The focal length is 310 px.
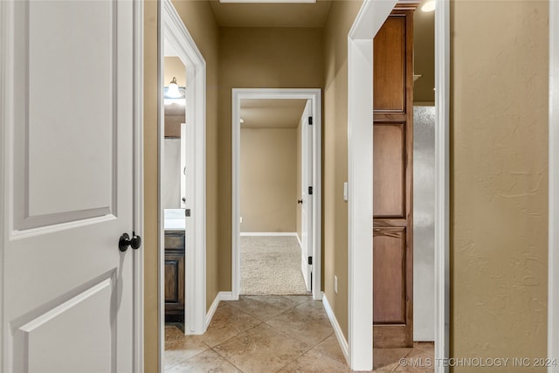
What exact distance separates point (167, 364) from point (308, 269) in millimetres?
1699

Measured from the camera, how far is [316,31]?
10.6 ft

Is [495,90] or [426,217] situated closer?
[495,90]

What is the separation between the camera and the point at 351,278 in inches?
78.6

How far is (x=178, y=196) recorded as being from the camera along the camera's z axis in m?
3.16

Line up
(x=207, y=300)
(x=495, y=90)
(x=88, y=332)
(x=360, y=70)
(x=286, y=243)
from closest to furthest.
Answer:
(x=495, y=90) < (x=88, y=332) < (x=360, y=70) < (x=207, y=300) < (x=286, y=243)

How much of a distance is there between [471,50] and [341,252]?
175 cm

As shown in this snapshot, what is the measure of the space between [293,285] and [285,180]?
3.82m

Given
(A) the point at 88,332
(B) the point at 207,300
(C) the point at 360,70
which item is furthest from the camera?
(B) the point at 207,300

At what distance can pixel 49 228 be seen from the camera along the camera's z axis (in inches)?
33.0

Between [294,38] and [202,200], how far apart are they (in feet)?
6.37

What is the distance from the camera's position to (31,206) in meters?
0.79

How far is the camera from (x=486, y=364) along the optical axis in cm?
79

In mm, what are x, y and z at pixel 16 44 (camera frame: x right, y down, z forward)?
(-619, -335, 738)

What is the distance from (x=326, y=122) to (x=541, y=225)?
248 centimetres

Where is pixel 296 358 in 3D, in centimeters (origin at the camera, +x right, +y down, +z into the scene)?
(12, 117, 213)

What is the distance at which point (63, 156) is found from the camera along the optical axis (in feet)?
2.90

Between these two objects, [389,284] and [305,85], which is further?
[305,85]

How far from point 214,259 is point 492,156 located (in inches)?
102

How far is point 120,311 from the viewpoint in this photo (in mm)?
1183

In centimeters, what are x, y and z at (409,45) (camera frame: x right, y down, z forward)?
(93, -101, 224)

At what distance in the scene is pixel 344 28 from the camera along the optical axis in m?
2.23

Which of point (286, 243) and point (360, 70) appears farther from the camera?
point (286, 243)
